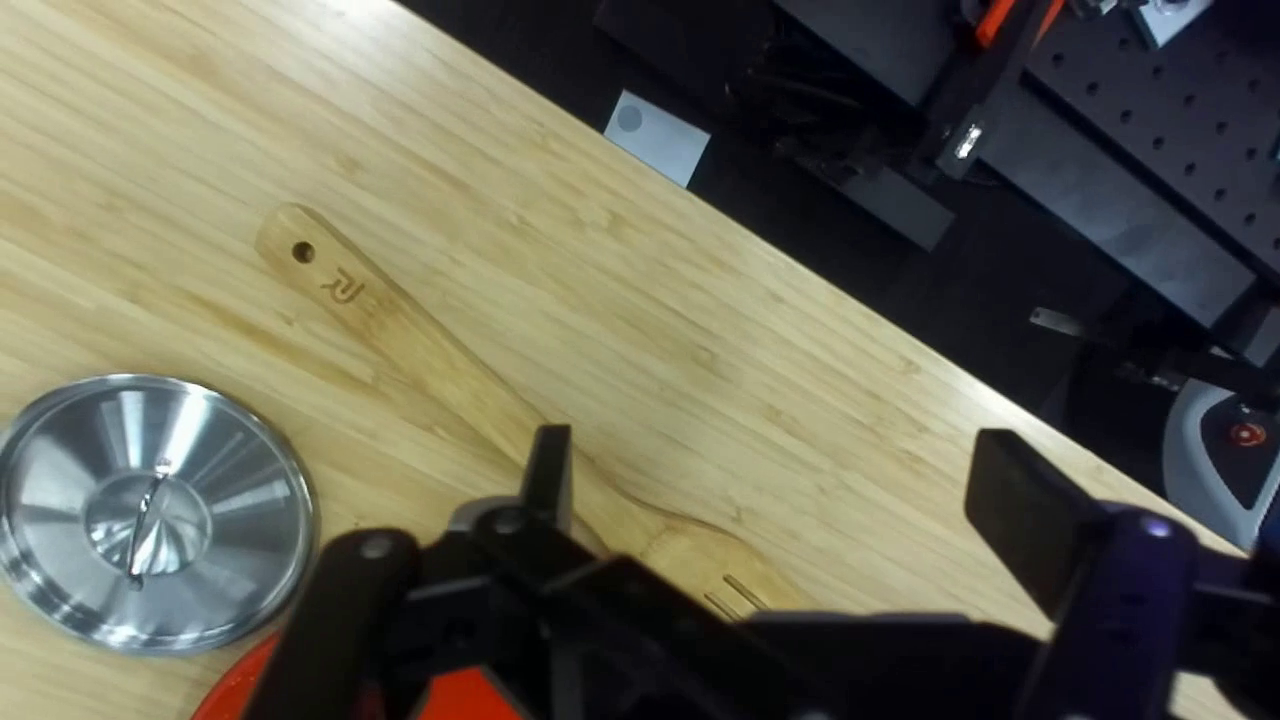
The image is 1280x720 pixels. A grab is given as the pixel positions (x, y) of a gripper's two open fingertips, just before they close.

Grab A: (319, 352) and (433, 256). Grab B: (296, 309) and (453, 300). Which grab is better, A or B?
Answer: A

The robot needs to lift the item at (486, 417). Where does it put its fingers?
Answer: [[369, 373], [449, 289]]

